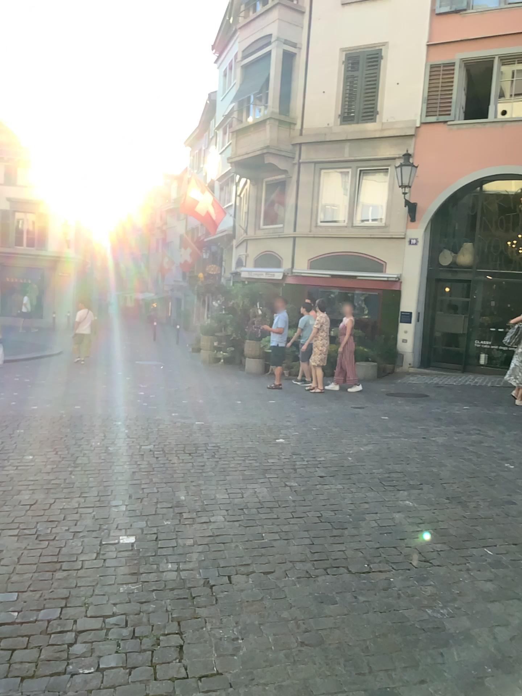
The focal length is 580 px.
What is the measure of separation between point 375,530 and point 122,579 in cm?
163

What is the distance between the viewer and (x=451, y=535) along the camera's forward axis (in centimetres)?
366

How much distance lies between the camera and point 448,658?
231 cm

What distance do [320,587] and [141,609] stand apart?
877 millimetres

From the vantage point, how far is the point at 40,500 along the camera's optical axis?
13.2ft

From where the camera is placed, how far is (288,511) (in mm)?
4000

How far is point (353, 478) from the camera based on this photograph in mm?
4812

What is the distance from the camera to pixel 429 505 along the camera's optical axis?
4227 mm

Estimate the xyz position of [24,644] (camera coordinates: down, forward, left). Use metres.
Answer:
(1.22, 2.34, 0.95)

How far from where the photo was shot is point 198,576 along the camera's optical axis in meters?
2.98

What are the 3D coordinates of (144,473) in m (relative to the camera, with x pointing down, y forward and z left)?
(1.07, 4.70, 0.93)

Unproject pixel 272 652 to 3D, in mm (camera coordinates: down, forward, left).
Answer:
(1240, 2316, -47)

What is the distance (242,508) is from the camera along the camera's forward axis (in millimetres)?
4016

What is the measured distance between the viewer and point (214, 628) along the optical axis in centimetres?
249

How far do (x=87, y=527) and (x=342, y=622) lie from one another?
175cm
